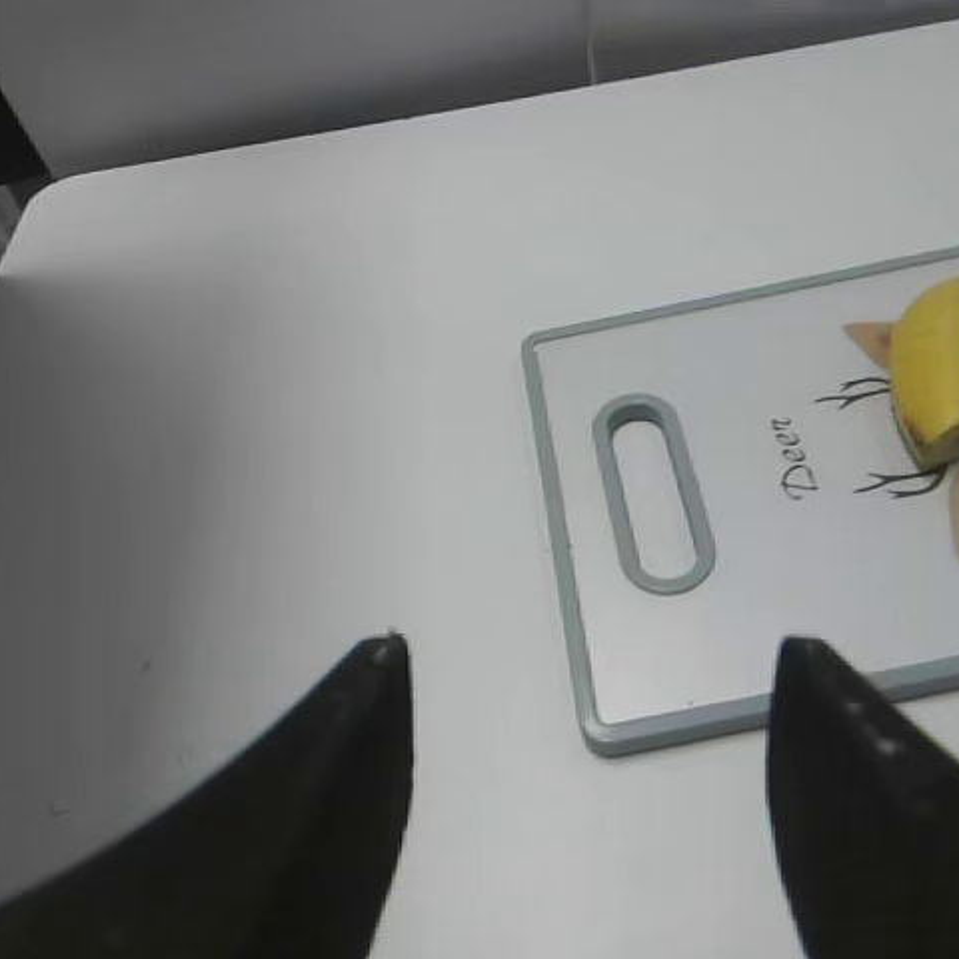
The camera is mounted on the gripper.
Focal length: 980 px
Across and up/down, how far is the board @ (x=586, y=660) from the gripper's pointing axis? Right: 2 millimetres; down: 132 millimetres.
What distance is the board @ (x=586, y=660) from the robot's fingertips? Approximately 256 millimetres.
